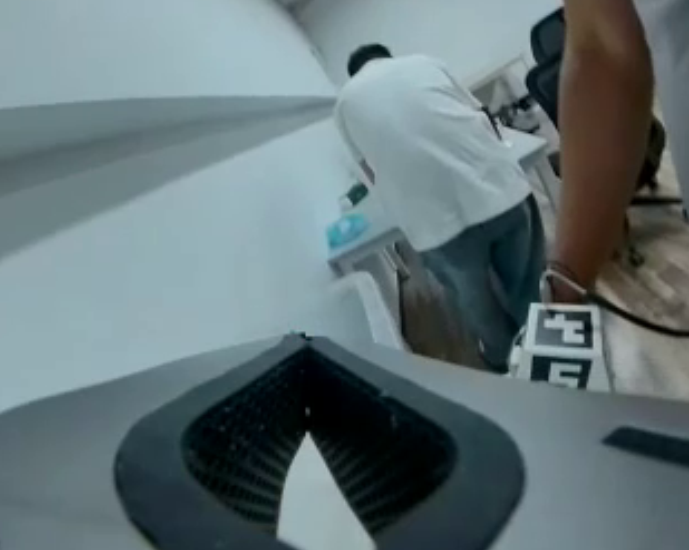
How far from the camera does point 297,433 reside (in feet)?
0.379

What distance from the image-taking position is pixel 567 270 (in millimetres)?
326

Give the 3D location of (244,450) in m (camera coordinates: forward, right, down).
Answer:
(0.088, -0.025, 0.048)

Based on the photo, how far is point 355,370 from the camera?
94 mm

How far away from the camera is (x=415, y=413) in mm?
77

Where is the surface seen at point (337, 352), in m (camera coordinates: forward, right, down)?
(0.104, -0.002, 0.023)

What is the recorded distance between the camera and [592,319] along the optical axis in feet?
0.929

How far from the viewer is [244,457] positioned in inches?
3.46

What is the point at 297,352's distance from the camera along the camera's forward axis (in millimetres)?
106

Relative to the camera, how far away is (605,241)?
30.3 centimetres

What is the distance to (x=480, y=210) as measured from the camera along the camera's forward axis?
0.788 meters
